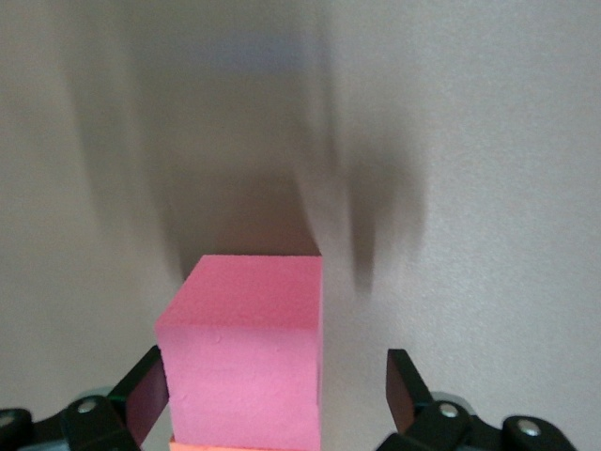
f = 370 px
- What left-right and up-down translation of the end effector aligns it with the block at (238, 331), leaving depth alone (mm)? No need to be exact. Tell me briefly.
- Slide 12 mm left and 30 mm up.
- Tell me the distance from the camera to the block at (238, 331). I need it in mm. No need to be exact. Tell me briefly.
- Roughly 127 mm.
